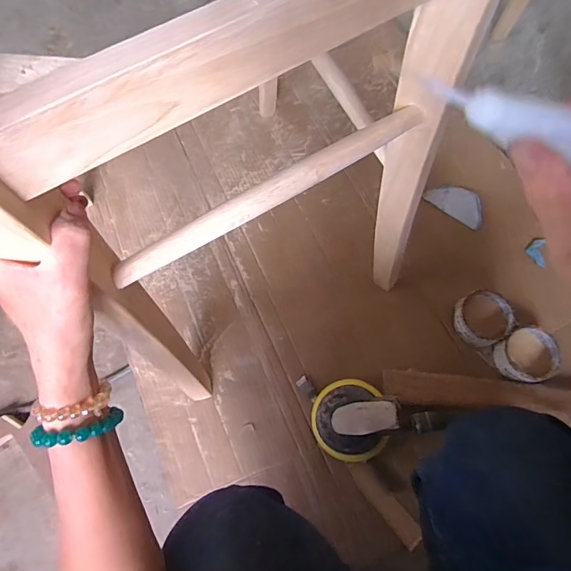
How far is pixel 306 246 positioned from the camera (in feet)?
2.568

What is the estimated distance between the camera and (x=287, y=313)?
2.428 feet

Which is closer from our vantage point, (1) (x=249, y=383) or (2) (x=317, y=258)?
(1) (x=249, y=383)

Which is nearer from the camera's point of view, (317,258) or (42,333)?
(42,333)

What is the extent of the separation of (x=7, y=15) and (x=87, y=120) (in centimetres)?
119.4

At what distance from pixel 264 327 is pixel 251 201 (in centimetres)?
39.7

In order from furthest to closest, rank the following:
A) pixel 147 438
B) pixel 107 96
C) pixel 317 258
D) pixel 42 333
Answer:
pixel 317 258 > pixel 147 438 > pixel 42 333 > pixel 107 96

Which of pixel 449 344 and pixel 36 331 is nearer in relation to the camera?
pixel 36 331

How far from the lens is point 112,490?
11.77 inches

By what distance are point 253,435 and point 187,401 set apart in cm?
12.2

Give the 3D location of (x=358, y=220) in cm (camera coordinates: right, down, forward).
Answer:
(13.5, -12.0, 78.4)

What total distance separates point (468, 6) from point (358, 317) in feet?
1.657

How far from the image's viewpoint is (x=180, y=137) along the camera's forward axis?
890mm

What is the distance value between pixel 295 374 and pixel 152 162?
0.523 m

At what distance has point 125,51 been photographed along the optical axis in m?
0.209

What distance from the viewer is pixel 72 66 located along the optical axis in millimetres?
209

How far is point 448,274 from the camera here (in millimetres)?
704

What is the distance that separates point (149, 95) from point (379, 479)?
0.590 meters

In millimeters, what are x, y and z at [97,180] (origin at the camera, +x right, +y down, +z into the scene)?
(-377, -211, 852)

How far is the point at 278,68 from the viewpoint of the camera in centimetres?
25.1

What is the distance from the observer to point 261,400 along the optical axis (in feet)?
2.222

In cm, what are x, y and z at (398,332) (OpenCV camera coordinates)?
(19.3, 8.0, 72.7)

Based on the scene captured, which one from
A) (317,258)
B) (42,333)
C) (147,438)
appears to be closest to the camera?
(42,333)
